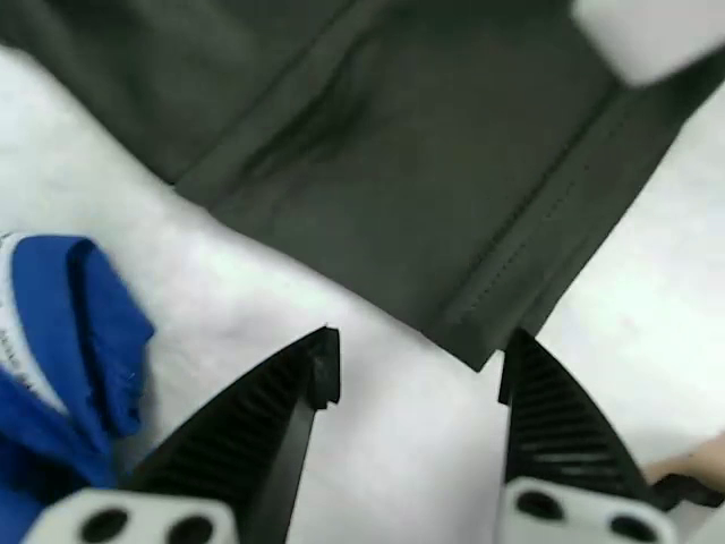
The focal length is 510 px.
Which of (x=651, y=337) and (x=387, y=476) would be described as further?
(x=387, y=476)

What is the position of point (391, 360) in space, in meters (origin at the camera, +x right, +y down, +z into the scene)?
(0.009, 0.029, 0.162)

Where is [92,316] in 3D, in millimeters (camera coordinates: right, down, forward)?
(-83, 14, 157)

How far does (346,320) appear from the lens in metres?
0.159

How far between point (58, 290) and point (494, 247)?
5.03 inches

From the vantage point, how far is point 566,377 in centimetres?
10.6

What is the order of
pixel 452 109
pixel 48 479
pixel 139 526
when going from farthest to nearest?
pixel 48 479, pixel 452 109, pixel 139 526

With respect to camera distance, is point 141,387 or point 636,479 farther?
point 141,387

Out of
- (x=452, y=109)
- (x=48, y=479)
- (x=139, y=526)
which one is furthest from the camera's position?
(x=48, y=479)

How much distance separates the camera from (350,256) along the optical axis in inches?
5.98

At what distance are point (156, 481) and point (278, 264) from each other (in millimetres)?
83

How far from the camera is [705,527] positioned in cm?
15.3

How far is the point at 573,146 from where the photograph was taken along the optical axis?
13.4cm

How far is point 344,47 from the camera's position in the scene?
13.3 cm

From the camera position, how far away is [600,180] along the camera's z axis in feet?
0.439

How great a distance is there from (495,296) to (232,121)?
88 mm

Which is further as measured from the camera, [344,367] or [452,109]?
[344,367]

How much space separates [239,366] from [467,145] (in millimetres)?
101

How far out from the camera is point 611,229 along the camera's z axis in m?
0.137

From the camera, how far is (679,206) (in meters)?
0.133

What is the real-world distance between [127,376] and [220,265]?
4.7 cm

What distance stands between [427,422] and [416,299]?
4.5cm

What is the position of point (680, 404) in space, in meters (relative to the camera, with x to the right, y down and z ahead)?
(0.094, 0.039, 0.151)
